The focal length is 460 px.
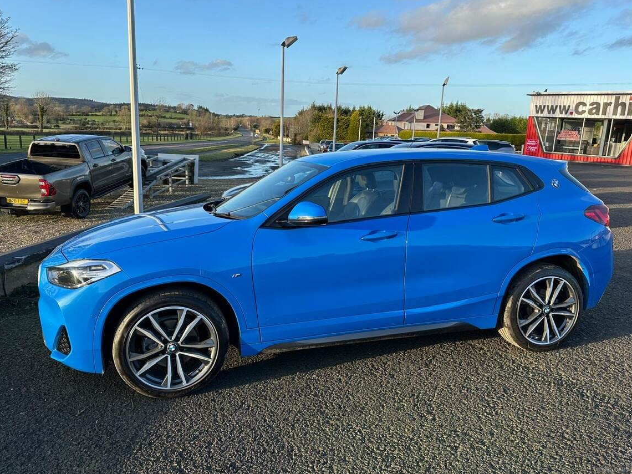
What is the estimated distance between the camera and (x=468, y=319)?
12.7ft

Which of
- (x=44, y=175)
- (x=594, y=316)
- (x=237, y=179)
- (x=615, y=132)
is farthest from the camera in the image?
(x=615, y=132)

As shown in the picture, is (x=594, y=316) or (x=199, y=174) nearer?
(x=594, y=316)

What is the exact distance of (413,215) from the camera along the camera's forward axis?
12.1 feet

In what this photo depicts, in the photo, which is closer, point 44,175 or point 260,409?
point 260,409

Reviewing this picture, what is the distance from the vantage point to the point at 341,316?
11.6ft

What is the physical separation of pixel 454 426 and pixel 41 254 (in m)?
4.94

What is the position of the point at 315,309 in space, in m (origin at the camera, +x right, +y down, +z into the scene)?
(-0.01, 0.54, 3.46)

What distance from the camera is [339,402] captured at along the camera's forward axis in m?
3.26

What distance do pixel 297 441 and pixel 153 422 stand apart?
96 centimetres

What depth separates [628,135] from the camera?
34.1 m

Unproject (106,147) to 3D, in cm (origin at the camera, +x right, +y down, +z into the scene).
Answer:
(-535, -228, 1189)

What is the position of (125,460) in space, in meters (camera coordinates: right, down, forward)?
(-1.09, 1.28, 2.67)

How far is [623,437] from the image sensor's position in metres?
2.88

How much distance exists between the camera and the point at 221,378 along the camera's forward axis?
141 inches

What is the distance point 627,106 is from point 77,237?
128 ft

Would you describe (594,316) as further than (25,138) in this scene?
No

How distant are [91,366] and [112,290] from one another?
56 centimetres

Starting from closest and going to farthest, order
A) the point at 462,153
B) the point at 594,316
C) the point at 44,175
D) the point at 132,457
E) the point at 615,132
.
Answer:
the point at 132,457 < the point at 462,153 < the point at 594,316 < the point at 44,175 < the point at 615,132

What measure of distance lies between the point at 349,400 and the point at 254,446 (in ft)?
2.54

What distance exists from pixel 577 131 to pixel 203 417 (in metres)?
40.7

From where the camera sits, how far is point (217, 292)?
329 centimetres

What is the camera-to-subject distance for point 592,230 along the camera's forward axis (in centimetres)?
407
